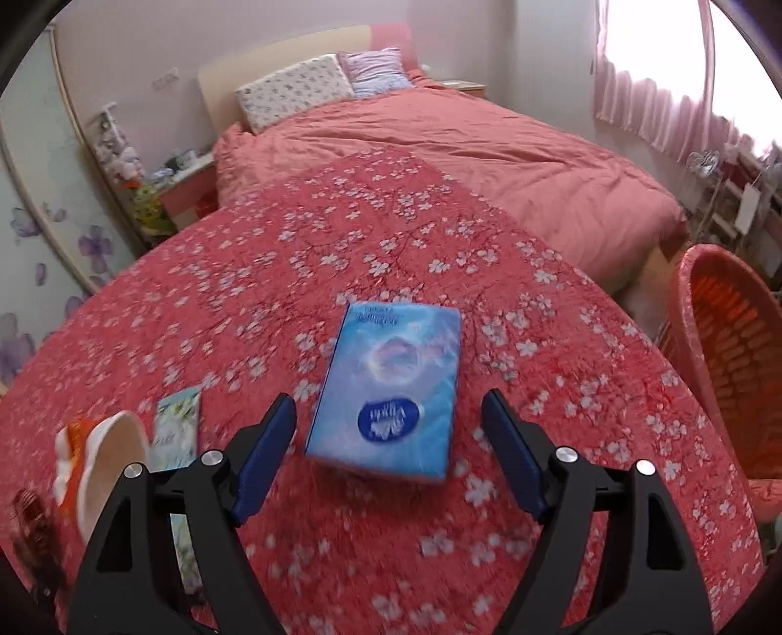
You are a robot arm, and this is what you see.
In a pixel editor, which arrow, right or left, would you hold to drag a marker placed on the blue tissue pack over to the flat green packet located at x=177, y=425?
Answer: left
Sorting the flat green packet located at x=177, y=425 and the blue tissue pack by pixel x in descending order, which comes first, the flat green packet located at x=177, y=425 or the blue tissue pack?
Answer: the blue tissue pack
